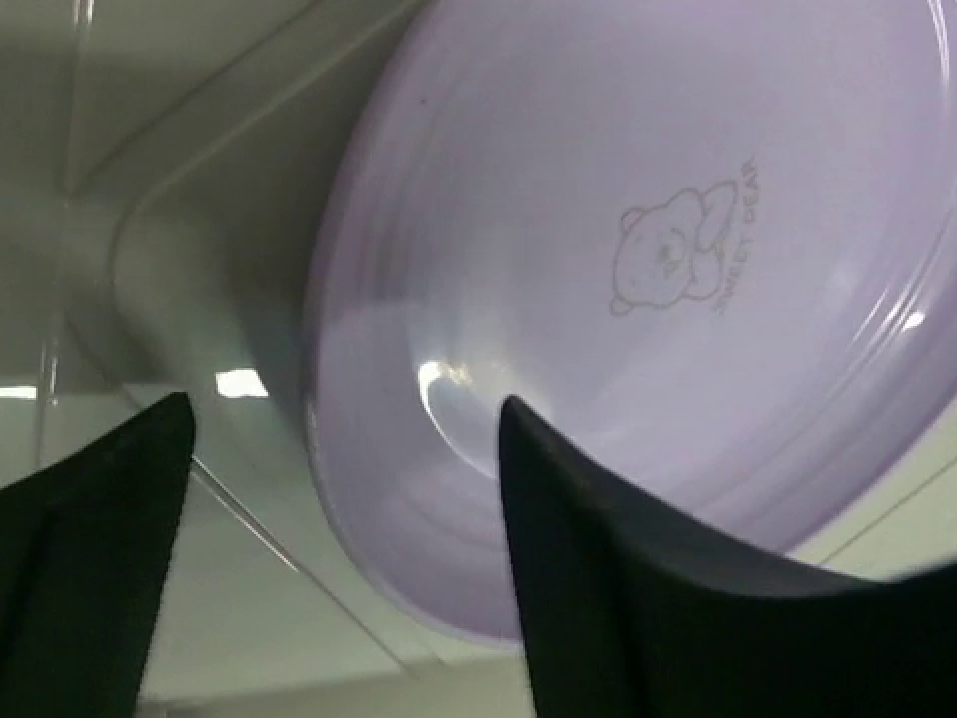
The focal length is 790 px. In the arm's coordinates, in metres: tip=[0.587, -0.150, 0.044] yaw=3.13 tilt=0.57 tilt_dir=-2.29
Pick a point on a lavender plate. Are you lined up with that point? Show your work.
Lavender plate: pixel (677, 187)
Spot straight below the gripper: (319, 372)
Offset right in the picture ≈ 0.086 m
Offset up in the picture ≈ 0.029 m
Picture right, in the arm's axes = (cos(yaw), sin(yaw)) = (cos(3.13), sin(3.13)) = (-1.000, 0.012)
Picture up, in the arm's axes = (-sin(yaw), cos(yaw)) = (-0.012, -1.000)
Move = offset right · picture right + offset up · picture up = 0.086 · (-1.000, 0.012) + 0.029 · (-0.012, -1.000) = (-0.086, -0.028) m
Goal = tip + move = (0.587, -0.150) + (-0.086, -0.028) = (0.501, -0.178) m
Distance to move = √((-0.086)² + (-0.028)²) = 0.090 m
Lined up (within 0.02 m)? 0.090 ≥ 0.02, so no
